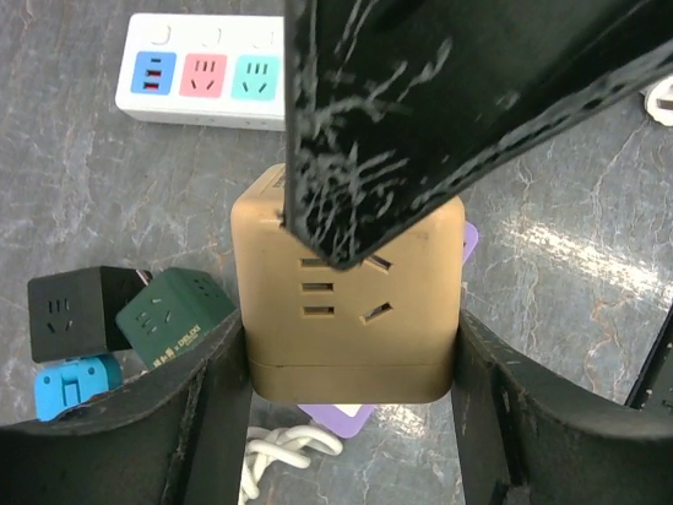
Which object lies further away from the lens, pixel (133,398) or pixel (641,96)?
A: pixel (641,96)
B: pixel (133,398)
A
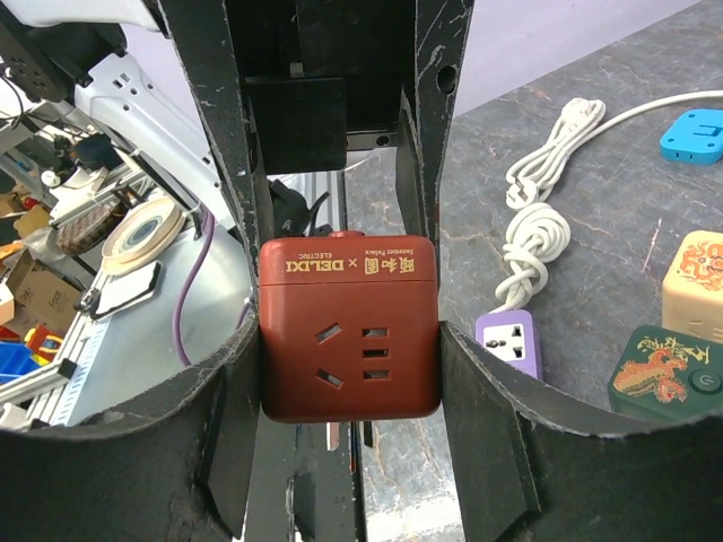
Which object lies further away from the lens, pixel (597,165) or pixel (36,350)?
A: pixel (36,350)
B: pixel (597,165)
A
